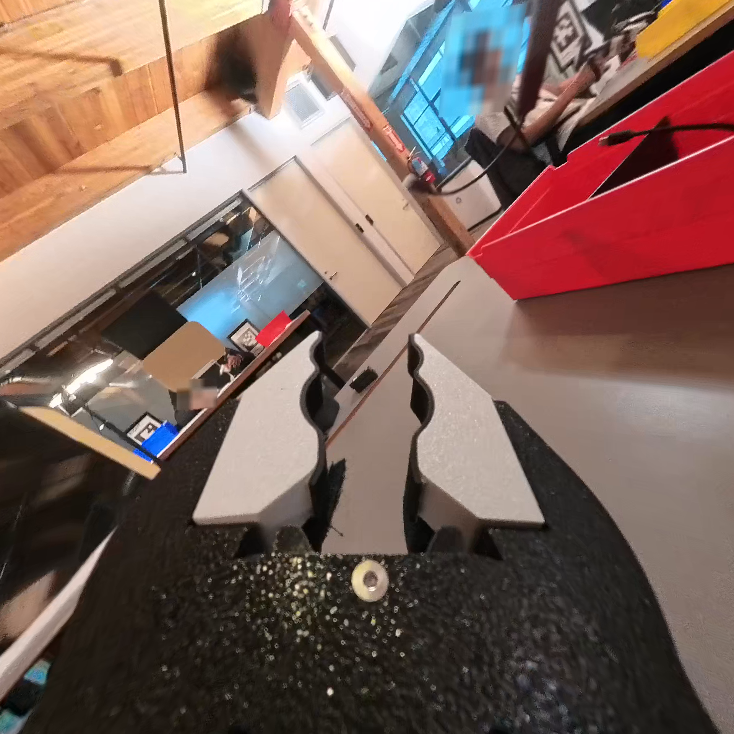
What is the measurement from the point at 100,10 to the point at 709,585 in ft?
13.063

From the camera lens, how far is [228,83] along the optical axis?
378.3 cm

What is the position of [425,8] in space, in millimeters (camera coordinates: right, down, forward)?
(711, -4339, 3729)

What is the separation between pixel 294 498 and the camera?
68 mm

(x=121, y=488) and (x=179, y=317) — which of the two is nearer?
(x=179, y=317)

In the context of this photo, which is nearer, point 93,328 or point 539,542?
point 539,542

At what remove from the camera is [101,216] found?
3.222 m

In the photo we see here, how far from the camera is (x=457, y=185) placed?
13.819 feet

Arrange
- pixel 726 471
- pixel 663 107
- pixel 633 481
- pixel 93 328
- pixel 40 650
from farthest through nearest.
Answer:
pixel 93 328 → pixel 663 107 → pixel 40 650 → pixel 633 481 → pixel 726 471

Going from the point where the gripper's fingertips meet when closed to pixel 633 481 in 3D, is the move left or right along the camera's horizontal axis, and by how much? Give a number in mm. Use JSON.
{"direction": "right", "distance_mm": 162}

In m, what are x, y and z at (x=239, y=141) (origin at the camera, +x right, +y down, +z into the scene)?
(-1.618, -2.851, 3.896)

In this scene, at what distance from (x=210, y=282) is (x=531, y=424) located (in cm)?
415.1

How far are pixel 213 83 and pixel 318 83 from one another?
1.519 m

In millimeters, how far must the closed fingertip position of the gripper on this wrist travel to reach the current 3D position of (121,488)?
3450

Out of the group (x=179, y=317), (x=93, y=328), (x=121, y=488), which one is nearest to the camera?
(x=179, y=317)

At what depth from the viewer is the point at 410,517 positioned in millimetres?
295

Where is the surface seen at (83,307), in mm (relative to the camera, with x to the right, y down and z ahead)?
(-2907, -609, 3154)

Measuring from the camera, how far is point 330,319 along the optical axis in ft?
14.432

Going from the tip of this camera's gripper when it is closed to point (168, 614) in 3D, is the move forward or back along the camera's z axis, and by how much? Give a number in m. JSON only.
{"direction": "back", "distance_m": 0.106}

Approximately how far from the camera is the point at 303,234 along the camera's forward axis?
423.8 centimetres

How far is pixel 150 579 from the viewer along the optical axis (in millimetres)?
53

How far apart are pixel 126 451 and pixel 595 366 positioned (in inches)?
22.61

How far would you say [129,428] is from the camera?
2.152 metres

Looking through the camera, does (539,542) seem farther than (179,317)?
No

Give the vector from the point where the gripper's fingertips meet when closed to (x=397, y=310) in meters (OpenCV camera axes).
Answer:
(0.414, -0.750, 3.996)

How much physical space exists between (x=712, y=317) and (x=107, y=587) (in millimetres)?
356

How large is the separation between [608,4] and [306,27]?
2.517 metres
